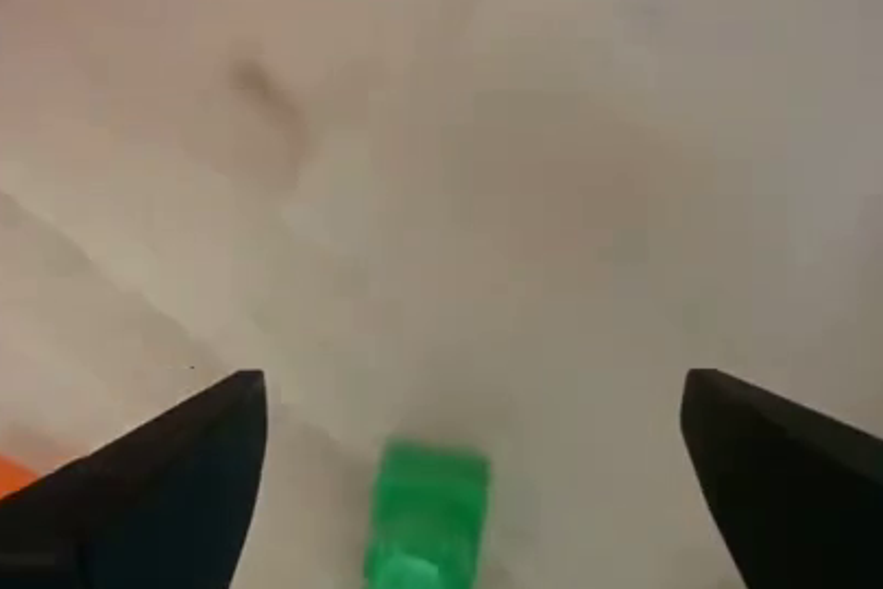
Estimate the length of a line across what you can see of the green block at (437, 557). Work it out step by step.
Real size: about 3.0 cm
Endpoints: (367, 550), (478, 562)
Size in the image = sqrt((478 - 367)^2 + (562 - 550)^2) = 112 px
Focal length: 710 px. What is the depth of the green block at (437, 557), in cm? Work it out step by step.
Distance = focal length * real size / size in the image = 710 * 3.0 / 112 = 19.0 cm
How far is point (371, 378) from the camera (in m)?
0.204
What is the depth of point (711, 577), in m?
0.199
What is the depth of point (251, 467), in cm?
9.8
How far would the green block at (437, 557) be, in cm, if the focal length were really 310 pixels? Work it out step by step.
Distance = focal length * real size / size in the image = 310 * 3.0 / 112 = 8.3 cm
